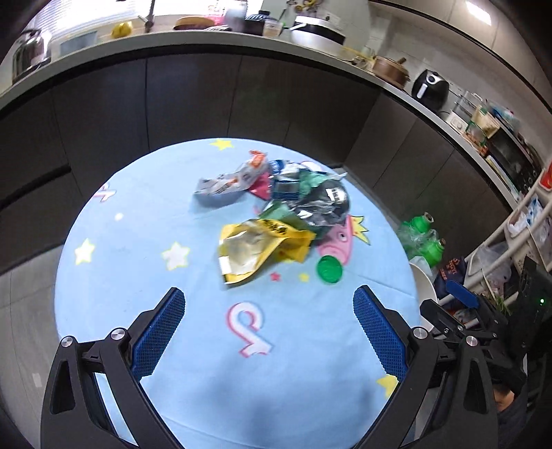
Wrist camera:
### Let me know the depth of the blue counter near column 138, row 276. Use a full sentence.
The range from the camera to the blue counter near column 138, row 276 is 21.0 centimeters.

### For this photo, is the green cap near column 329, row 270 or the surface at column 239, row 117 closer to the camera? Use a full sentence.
Of the two, the green cap near column 329, row 270 and the surface at column 239, row 117, the one nearest the camera is the green cap near column 329, row 270.

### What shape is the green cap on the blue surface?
It is round.

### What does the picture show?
A black gripper with blue pads reaches over a light blue surface with crumpled wrappers and a green cap on it, in a kitchen with a curved counter.

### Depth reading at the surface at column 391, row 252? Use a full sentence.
The estimated depth of the surface at column 391, row 252 from the camera is 33.2 centimeters.

